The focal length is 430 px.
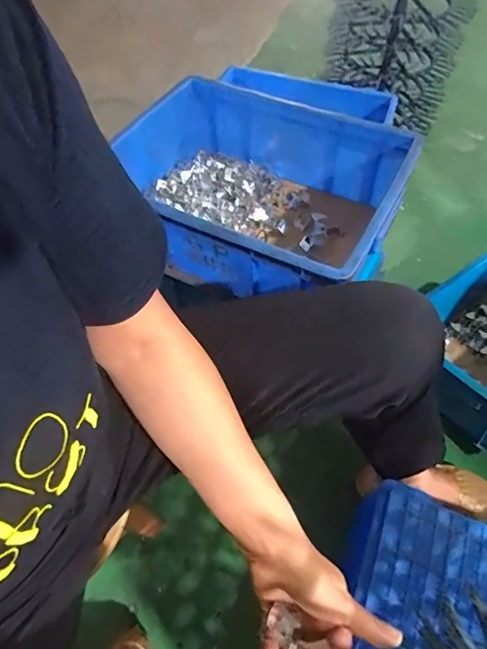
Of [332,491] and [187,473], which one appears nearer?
[187,473]

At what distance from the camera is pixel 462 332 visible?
2.987 feet

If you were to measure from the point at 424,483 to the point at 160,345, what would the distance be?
0.512 m

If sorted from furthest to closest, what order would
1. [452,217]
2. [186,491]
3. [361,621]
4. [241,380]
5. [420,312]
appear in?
[452,217]
[186,491]
[241,380]
[420,312]
[361,621]

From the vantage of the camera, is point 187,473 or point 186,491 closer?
point 187,473

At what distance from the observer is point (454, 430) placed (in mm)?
804

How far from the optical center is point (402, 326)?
40.4 cm

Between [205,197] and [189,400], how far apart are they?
1.494 ft

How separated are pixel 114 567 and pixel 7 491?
560 mm

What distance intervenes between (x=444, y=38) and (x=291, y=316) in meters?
0.993

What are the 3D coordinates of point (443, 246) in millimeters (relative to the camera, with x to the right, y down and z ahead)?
(566, -221, 1210)

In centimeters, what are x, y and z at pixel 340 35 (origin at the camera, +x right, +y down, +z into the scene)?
(26.2, -77.6, 115.0)

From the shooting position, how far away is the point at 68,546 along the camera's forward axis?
0.367 meters

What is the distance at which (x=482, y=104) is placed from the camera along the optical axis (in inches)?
55.81

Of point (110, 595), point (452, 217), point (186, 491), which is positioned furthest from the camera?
point (452, 217)

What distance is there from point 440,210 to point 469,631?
3.304 feet

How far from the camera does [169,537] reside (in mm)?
718

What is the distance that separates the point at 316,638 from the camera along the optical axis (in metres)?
0.370

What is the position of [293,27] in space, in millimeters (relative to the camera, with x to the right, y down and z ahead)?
(209, -1256, 1810)

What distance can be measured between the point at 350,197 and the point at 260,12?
1619mm

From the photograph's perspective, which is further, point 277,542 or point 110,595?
point 110,595

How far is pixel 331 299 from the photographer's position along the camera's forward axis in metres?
0.438

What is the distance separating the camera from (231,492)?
37.3cm
